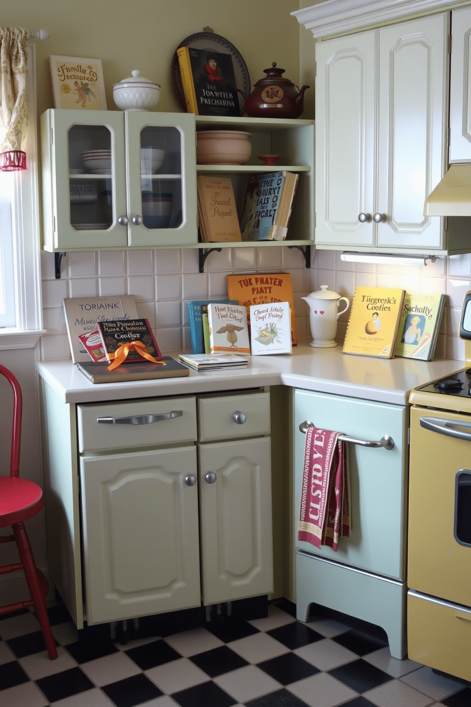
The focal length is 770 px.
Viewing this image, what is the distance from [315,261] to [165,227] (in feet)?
2.65

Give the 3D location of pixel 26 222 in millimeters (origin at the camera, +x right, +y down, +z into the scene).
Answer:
(-745, -467, 2742)

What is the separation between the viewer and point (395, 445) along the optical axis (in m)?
2.32

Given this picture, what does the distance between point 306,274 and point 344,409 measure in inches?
39.7

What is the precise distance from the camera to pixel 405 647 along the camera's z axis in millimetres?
2428

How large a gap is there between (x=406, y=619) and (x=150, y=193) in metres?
1.63

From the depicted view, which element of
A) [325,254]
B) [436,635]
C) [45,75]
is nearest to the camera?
[436,635]

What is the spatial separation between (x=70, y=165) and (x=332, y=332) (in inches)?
46.5

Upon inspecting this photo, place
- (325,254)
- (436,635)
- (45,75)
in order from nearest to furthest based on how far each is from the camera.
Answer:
(436,635), (45,75), (325,254)

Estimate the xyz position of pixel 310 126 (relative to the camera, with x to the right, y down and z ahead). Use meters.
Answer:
(0.28, -0.86, 2.90)

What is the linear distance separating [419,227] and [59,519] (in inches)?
61.7

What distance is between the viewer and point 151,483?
2.46 m

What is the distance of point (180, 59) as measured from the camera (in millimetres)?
2846

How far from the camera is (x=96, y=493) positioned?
241 cm

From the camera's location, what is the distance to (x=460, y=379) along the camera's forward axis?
2396 millimetres

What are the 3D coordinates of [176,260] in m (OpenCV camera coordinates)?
(-0.23, -0.36, 3.01)

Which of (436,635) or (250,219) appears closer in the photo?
(436,635)

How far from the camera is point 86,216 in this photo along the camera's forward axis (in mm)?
2588

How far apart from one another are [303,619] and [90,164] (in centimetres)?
173

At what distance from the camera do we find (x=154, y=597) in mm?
2525

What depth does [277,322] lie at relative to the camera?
288 cm

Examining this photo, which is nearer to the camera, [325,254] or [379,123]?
[379,123]

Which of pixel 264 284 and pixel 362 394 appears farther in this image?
pixel 264 284
